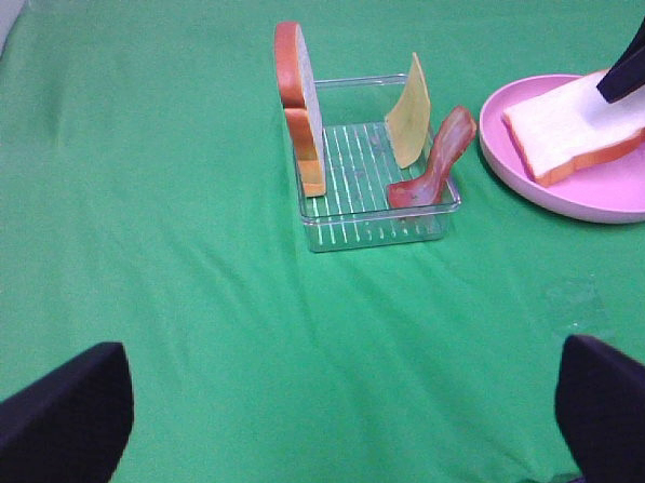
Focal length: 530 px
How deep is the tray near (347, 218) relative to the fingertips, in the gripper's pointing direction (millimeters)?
314 mm
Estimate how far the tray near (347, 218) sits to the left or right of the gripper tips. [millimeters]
8 mm to the right
